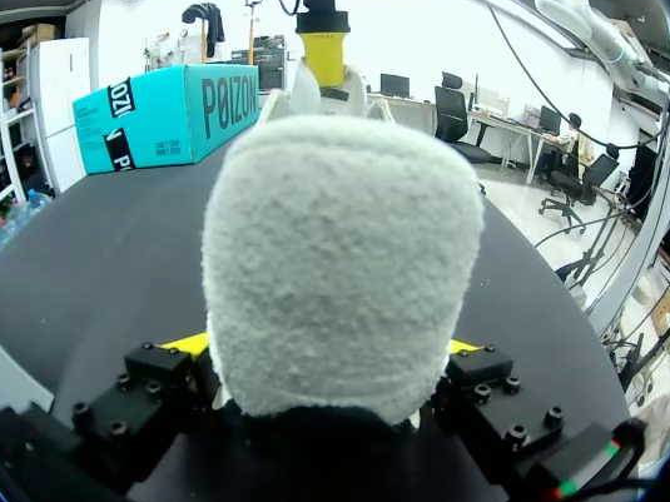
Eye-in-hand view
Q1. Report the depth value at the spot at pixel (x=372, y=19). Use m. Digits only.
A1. 2.092

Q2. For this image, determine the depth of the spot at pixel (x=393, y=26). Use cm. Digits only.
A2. 214.6

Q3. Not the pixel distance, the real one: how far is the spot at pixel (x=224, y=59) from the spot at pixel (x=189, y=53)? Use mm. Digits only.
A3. 606

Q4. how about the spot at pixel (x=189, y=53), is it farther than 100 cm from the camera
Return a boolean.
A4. True

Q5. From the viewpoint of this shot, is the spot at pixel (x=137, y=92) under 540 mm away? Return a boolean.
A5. True

